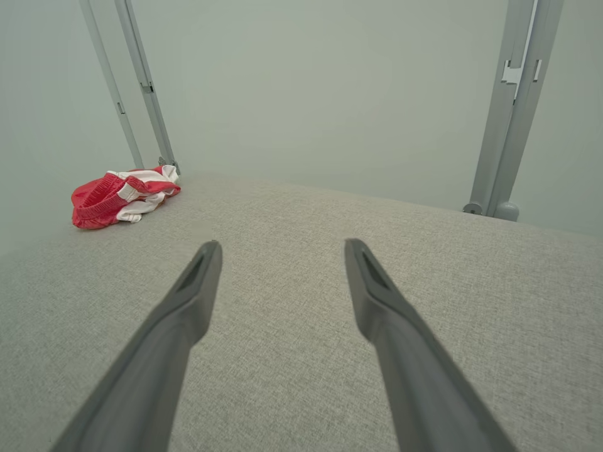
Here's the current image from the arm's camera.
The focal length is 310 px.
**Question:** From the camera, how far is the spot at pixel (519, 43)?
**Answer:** It's roughly 52.8 centimeters from the lens.

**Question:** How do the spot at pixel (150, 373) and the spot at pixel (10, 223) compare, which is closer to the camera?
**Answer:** The closer one is the spot at pixel (150, 373).

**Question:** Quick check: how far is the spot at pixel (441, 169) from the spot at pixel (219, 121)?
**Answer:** 64.8 centimeters

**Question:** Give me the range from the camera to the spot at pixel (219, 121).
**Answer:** 95.1 centimeters.

